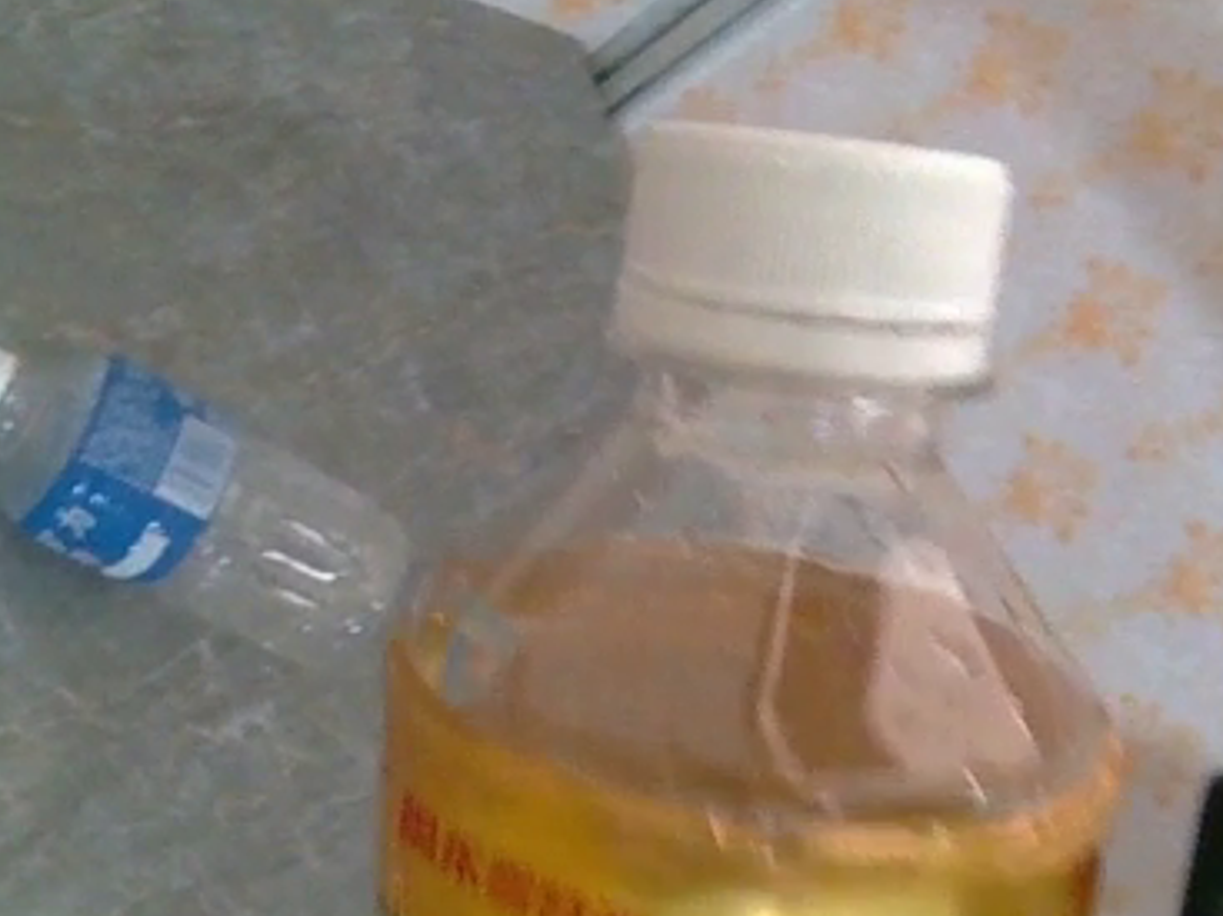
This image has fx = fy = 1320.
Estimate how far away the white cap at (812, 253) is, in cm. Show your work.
Physical size ≈ 1.8 cm
Endpoints: (798, 373), (826, 135)
Size in the image = √((826 - 798)² + (373 - 135)²) = 240 px
Distance = focal length · physical size / size in the image = 1320 · 1.8 / 240 = 9.9 cm
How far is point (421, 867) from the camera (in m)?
0.100
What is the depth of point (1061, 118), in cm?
66.6
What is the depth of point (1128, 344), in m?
0.655
